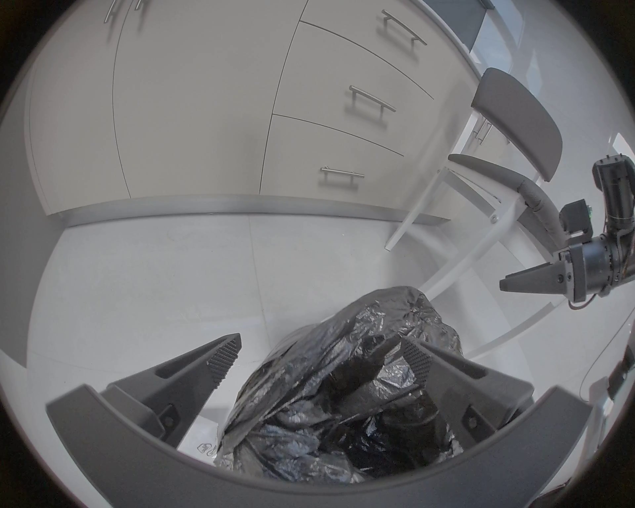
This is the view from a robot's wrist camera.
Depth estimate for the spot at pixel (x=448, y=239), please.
approx. 104.4 cm
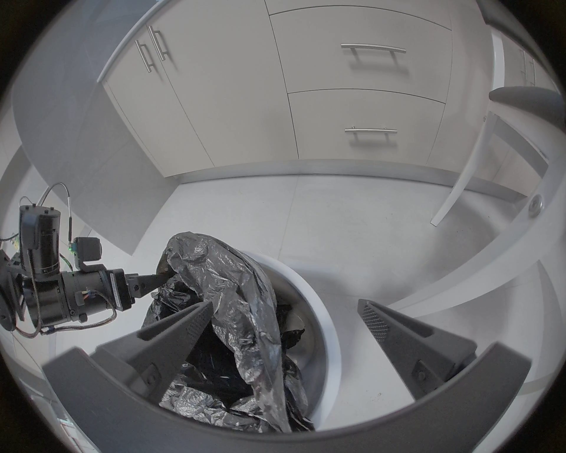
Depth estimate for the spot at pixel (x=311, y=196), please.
approx. 55.3 cm
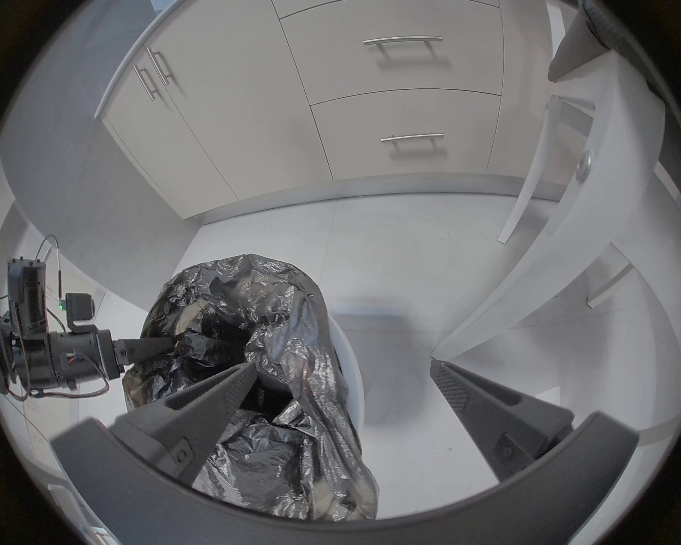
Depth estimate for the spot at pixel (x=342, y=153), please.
approx. 44.3 cm
